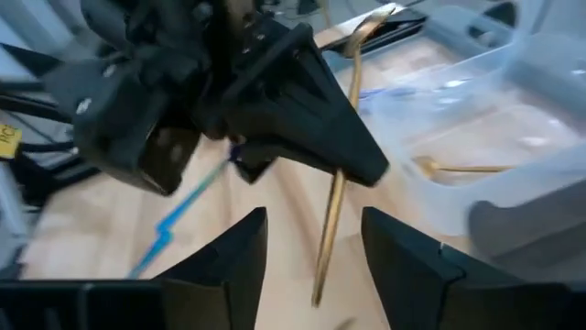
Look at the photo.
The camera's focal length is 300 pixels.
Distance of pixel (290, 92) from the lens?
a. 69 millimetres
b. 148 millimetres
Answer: b.
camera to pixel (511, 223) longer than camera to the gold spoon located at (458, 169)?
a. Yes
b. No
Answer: b.
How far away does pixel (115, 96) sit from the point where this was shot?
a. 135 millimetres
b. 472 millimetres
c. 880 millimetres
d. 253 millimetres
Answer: a.
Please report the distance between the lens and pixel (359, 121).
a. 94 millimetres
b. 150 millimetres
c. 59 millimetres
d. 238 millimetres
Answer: b.
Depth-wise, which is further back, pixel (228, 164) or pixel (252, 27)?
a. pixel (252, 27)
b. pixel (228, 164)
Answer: b.
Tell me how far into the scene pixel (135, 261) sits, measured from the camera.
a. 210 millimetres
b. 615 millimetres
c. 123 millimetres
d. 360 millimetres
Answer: d.
